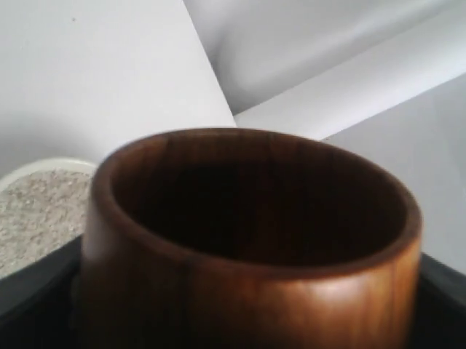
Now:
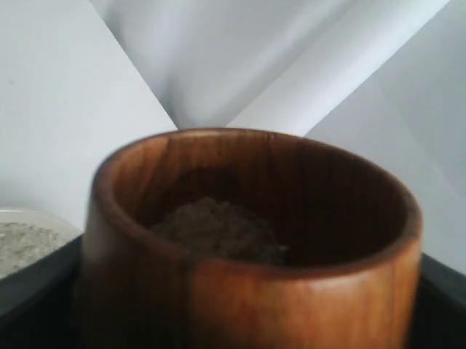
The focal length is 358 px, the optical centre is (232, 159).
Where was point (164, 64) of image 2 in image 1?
[220, 17]
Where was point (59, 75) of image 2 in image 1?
[118, 13]
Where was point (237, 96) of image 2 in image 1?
[287, 72]
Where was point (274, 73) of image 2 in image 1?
[330, 62]
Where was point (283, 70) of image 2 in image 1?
[341, 61]
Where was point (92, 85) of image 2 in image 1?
[147, 29]
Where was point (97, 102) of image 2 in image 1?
[150, 49]
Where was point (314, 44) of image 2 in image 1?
[381, 45]
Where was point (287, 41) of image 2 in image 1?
[354, 33]
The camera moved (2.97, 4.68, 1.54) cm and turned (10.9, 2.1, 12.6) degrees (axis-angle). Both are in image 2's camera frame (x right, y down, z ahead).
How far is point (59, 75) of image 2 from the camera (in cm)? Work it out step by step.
Match in image 1: (118, 13)
Lens distortion: small
With the camera's turn undone = (118, 13) rotated by (-10.9, -2.1, -12.6) degrees = (89, 114)
Parallax in y = 114 − 75 = 39 px
Pixels from centre = 114 − 159 = -45 px
Depth = (focal length × move down − pixels from centre × move ahead) ÷ parallax = (358 × 4.68 − (-45) × 1.54) ÷ 39 = (1675.44 − (-69.3)) ÷ 39 = 1744.74 ÷ 39 = 44.7 cm
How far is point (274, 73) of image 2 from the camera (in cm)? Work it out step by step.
Match in image 1: (330, 62)
Lens distortion: small
With the camera's turn undone = (330, 62) rotated by (-10.9, -2.1, -12.6) degrees = (298, 116)
Parallax in y = 116 − 73 = 43 px
Pixels from centre = 116 − 159 = -43 px
Depth = (focal length × move down − pixels from centre × move ahead) ÷ parallax = (358 × 4.68 − (-43) × 1.54) ÷ 43 = (1675.44 − (-66.22)) ÷ 43 = 1741.66 ÷ 43 = 40.5 cm
